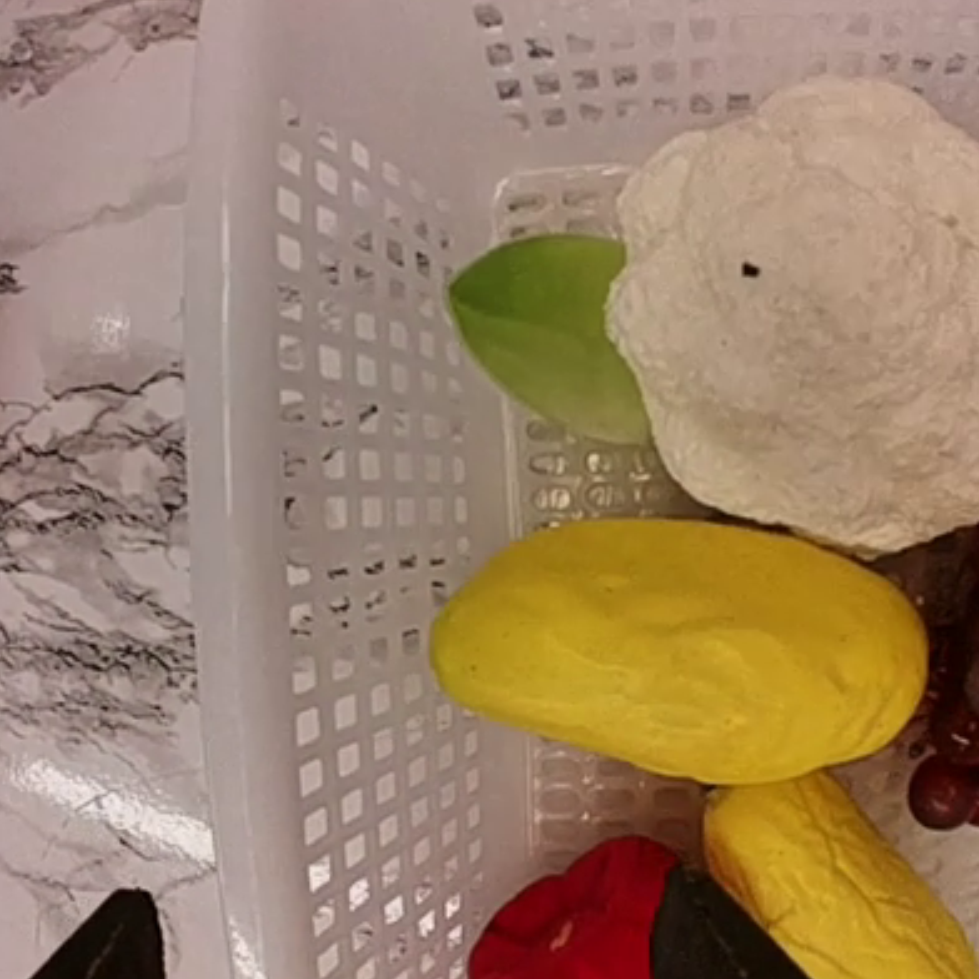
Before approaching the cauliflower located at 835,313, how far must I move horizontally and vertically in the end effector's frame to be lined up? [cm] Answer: 8.3 centimetres to the right and 5.5 centimetres up
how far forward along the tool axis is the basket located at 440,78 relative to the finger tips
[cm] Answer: 16.3 centimetres
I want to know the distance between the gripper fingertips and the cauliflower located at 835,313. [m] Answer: 0.130 metres
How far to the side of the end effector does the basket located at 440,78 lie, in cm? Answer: 1.3 centimetres to the right
